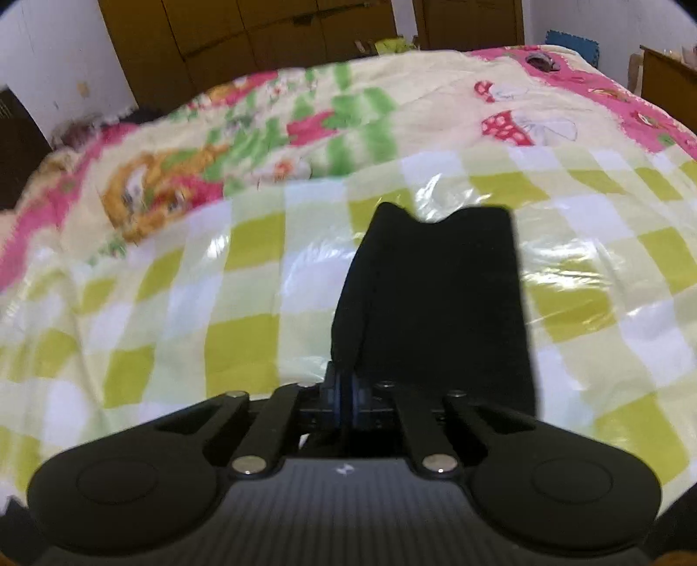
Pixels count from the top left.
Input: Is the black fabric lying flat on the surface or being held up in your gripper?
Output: The black fabric is being held up in my gripper.
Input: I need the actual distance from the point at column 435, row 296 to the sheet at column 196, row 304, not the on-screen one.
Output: 18.3 cm
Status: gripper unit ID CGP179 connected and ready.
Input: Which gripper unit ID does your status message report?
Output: The status message reports gripper unit ID CGP179.
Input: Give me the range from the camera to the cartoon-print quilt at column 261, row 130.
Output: 48.8 cm
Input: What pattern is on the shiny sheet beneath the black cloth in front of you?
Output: Green and white checks
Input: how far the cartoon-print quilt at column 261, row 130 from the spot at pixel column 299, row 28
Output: 160.7 cm
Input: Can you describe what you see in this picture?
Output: My black gripper is holding a piece of black fabric above a shiny green-and-white checked sheet, with a colourful cartoon-print blanket behind it.
